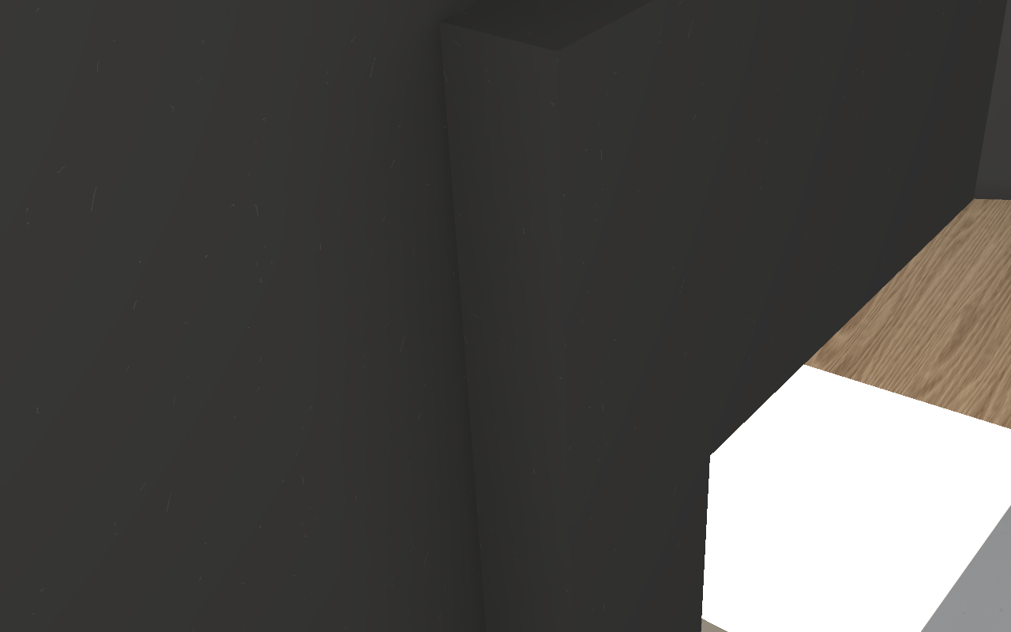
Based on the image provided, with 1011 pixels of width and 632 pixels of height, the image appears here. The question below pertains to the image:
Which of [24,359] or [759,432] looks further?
[759,432]

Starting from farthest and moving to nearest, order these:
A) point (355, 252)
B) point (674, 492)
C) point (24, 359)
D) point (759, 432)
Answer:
point (759, 432), point (674, 492), point (355, 252), point (24, 359)

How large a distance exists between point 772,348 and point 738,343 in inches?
0.98

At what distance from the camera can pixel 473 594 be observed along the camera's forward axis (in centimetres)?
29.4

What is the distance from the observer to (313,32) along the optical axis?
7.91 inches

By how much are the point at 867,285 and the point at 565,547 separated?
20.7 centimetres

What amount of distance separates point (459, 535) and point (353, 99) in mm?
109

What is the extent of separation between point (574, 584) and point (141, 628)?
0.095 m

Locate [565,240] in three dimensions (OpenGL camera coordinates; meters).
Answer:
(0.010, 0.013, -0.227)

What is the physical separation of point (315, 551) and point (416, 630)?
47 millimetres

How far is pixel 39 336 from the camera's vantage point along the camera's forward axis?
179 mm

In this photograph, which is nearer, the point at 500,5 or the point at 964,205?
the point at 500,5

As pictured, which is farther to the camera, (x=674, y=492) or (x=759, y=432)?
(x=759, y=432)

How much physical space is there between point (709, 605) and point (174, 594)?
304mm

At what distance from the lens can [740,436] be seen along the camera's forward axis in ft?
1.860

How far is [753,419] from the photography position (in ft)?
1.890

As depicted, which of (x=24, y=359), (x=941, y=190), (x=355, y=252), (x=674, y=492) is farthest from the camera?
(x=941, y=190)

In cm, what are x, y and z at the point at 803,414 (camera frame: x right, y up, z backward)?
(13.2, -4.4, -57.8)

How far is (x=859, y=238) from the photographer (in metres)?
0.413

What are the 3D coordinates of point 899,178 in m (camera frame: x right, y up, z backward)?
(0.128, 0.045, -0.424)

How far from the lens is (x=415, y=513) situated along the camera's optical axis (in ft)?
0.871

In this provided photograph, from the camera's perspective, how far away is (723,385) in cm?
36.6

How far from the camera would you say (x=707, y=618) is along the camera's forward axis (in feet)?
1.572
